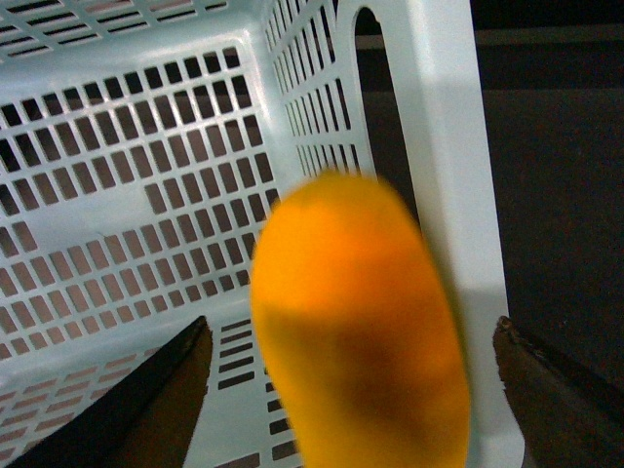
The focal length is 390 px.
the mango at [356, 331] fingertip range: 1.2 centimetres.
